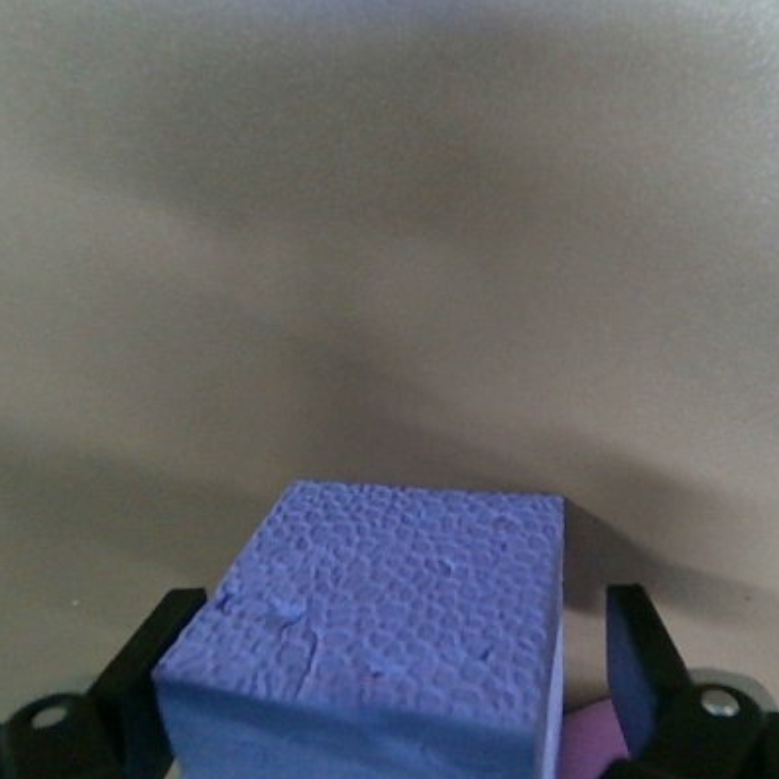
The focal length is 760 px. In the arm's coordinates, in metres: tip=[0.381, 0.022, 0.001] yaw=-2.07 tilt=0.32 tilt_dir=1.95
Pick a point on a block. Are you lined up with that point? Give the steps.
Block: at (372, 652)
Where the gripper would land: (416, 587)
Gap right in the picture ≈ 0.006 m (as if seen from straight overhead; perspective puts the point's pixel left of the landing spot)
Gap up in the picture ≈ 0.027 m (as if seen from straight overhead; perspective puts the point's pixel below the landing spot)
Picture right, in the arm's axes = (cos(yaw), sin(yaw)) = (cos(-2.07), sin(-2.07)) = (-0.479, -0.878)
Picture up, in the arm's axes = (-sin(yaw), cos(yaw)) = (0.878, -0.479)
Move = gap right × picture right + gap up × picture up = 0.006 × (-0.479, -0.878) + 0.027 × (0.878, -0.479) = (0.021, -0.018) m
New position = tip + move = (0.381, 0.022) + (0.021, -0.018) = (0.402, 0.004) m
Length of the move = √(0.021² + (-0.018)²) = 0.028 m
Lined up (within 0.02 m)? 0.028 ≥ 0.02, so no
